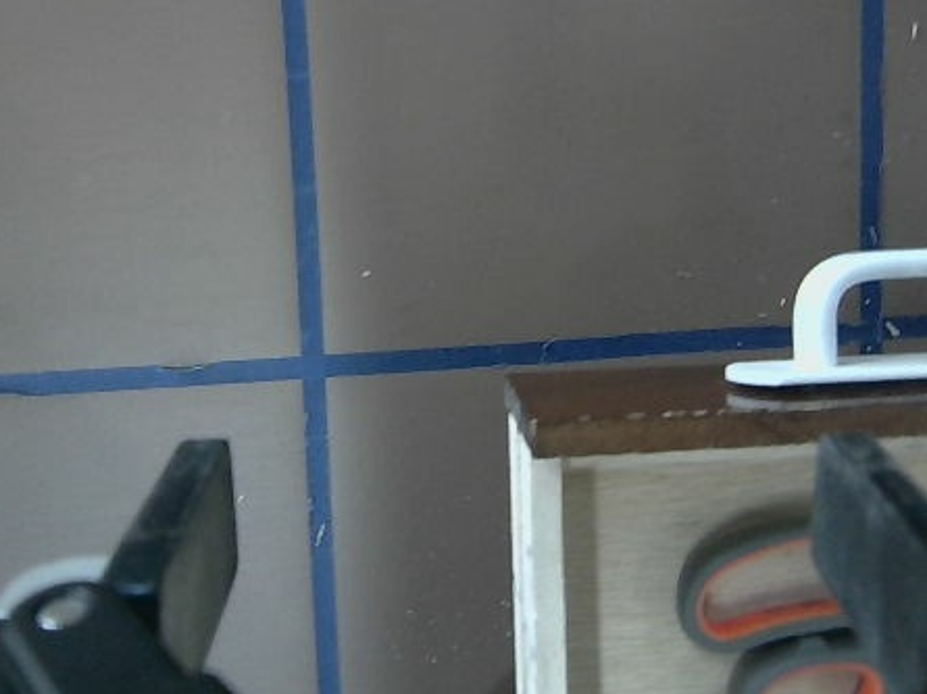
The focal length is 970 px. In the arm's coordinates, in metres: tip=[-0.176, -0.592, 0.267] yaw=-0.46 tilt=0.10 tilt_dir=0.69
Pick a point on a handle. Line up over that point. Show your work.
Handle: pixel (815, 363)
Going straight down, the gripper lands at: (471, 234)
Gap right in the image ~ 0.089 m
Gap up in the image ~ -0.017 m
Image right, in the arm's axes = (cos(yaw), sin(yaw)) = (cos(-0.46), sin(-0.46)) = (0.896, -0.444)
Image up, in the arm's axes = (-sin(yaw), cos(yaw)) = (0.444, 0.896)
Move = gap right * image right + gap up * image up = 0.089 * (0.896, -0.444) + (-0.017) * (0.444, 0.896) = (0.072, -0.055) m
New position = tip + move = (-0.176, -0.592) + (0.072, -0.055) = (-0.104, -0.647) m
Length of the move = sqrt(0.072**2 + (-0.055)**2) = 0.091 m
Lined up already (within 0.02 m)? 0.091 >= 0.02, so no
